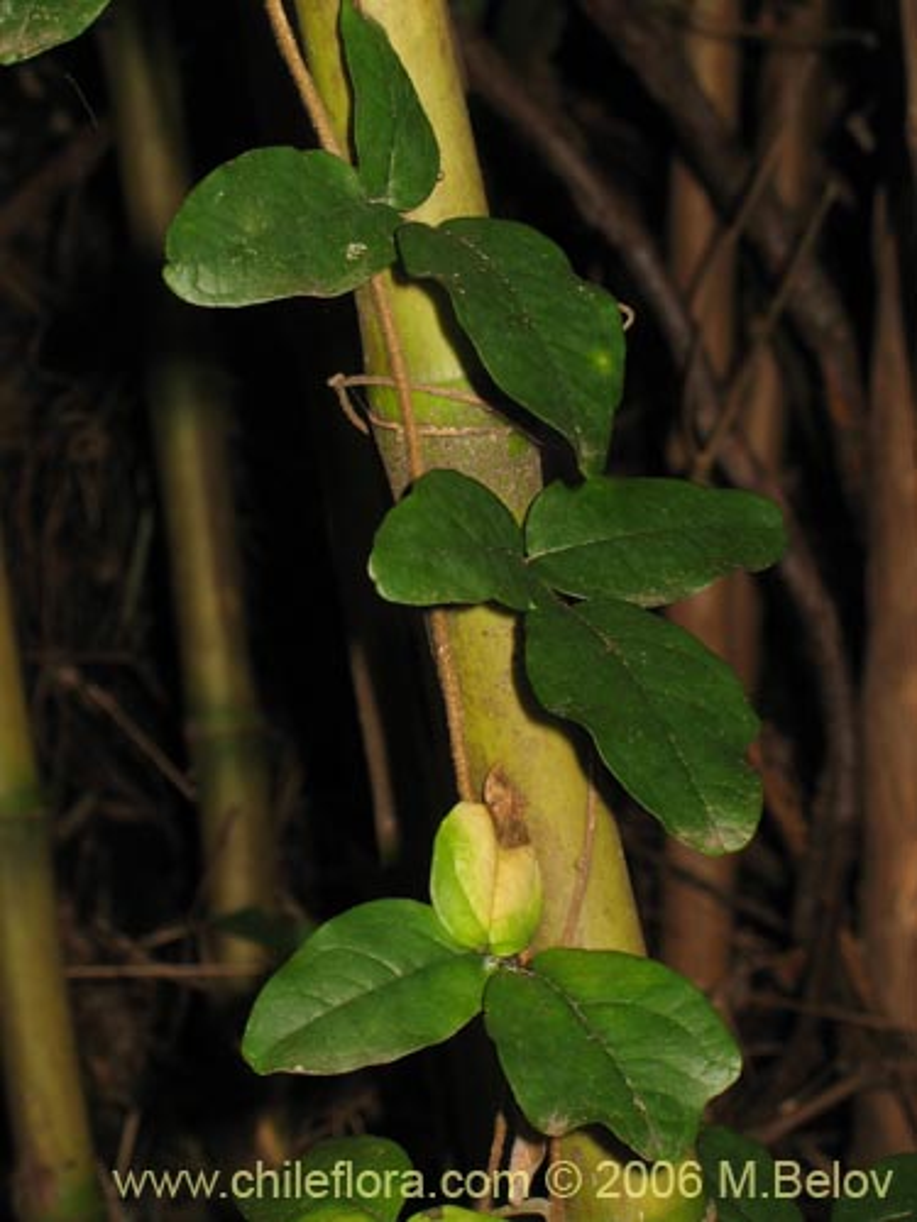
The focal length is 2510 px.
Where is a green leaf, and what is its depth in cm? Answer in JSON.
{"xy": [610, 1047], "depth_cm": 42.5}
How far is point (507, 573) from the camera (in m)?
0.429
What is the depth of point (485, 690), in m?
0.454
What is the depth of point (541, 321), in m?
0.422
